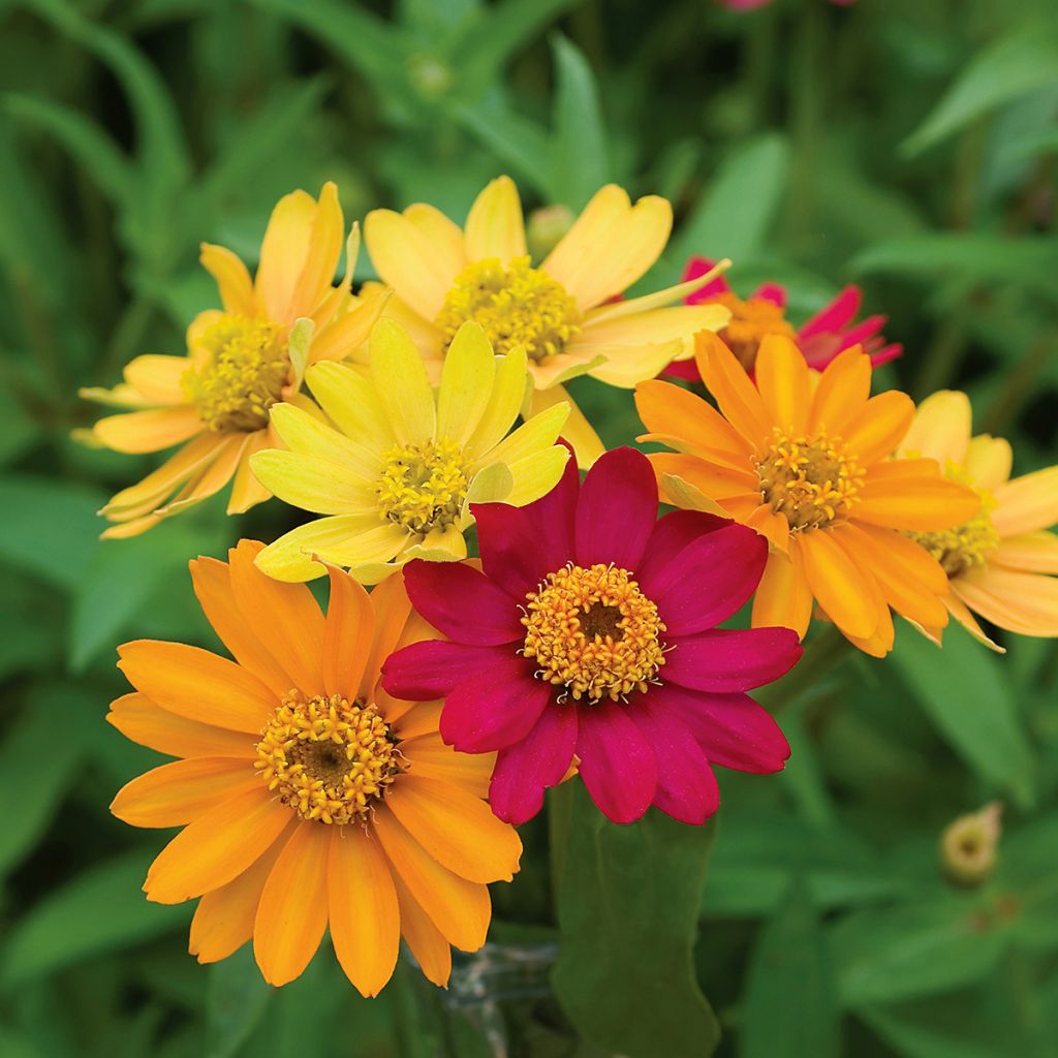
the magenta zinnia flower located at (599, 649) or the soft yellow bloom located at (541, 294) farther away: soft yellow bloom
true length of the soft yellow bloom located at (541, 294) (centimeters): 5.0
required jaw opening for the green leaf located at (970, 707) (centimeters): 1.6
width across the magenta zinnia flower located at (599, 649) (centimeters): 4.6
